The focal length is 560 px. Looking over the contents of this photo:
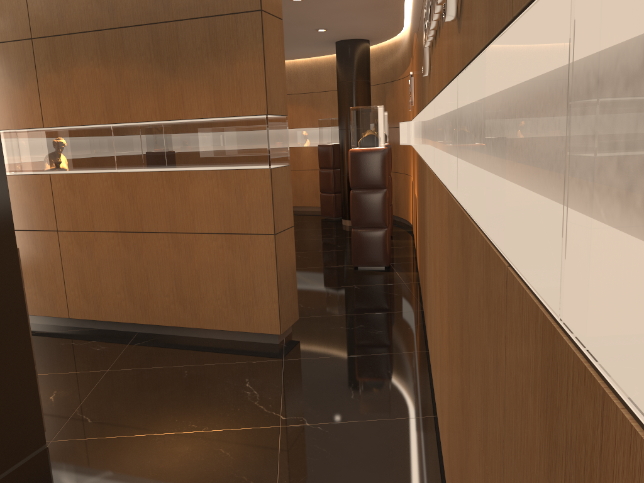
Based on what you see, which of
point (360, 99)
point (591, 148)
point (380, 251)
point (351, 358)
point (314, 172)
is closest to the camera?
point (591, 148)

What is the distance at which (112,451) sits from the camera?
3.12m

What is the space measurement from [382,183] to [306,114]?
5.98m

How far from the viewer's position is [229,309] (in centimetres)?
464

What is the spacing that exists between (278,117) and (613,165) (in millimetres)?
4062

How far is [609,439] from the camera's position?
0.50m

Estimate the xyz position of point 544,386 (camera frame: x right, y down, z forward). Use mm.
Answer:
(289, 188, 725)

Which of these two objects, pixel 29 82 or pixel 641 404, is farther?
pixel 29 82

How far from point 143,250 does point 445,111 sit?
10.8ft

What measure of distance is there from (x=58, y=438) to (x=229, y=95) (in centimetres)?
263

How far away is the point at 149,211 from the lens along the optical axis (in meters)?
4.71

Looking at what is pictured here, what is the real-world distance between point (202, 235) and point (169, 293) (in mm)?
636

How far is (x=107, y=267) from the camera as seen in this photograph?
4.96 metres

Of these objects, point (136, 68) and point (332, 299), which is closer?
point (136, 68)

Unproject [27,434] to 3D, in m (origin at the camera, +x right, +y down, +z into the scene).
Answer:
(-0.72, 0.47, 1.37)

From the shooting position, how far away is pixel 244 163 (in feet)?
14.3

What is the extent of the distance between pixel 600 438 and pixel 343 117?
9.87 metres

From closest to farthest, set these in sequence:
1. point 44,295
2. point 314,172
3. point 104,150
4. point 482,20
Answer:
point 482,20, point 104,150, point 44,295, point 314,172

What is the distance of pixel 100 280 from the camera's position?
5015mm

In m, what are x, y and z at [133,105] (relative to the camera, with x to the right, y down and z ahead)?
(-1.54, -1.11, 4.56)

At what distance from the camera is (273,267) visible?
175 inches

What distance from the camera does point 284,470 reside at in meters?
2.87

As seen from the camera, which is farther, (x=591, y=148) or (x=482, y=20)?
(x=482, y=20)
